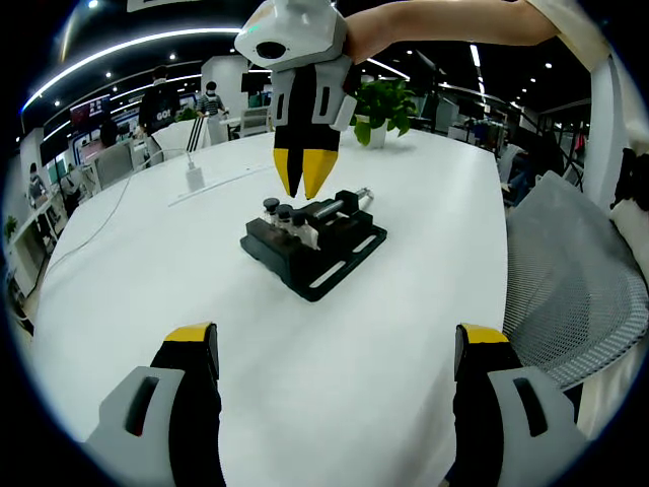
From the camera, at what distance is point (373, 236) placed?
0.937 ft

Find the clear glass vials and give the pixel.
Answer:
(285,220)

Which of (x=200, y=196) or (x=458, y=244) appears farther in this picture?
(x=200, y=196)

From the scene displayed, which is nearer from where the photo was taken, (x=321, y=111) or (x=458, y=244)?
(x=321, y=111)

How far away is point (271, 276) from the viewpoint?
22.0 centimetres

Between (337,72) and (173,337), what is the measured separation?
0.204m

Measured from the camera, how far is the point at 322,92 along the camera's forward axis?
146mm

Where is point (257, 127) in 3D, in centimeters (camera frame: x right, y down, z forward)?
(-120.7, -172.1, 294.7)

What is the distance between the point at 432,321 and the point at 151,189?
713 mm

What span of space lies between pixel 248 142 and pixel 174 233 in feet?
2.474

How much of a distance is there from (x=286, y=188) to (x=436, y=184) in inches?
16.71

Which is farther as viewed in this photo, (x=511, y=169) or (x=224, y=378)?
(x=511, y=169)

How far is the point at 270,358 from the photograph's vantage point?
145 millimetres

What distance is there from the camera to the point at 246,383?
124 mm

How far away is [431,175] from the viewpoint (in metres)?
0.546

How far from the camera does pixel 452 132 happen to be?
3.845m

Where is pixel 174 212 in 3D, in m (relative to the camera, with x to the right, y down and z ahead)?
(-0.306, -0.045, 0.332)

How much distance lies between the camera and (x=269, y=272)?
22.5cm
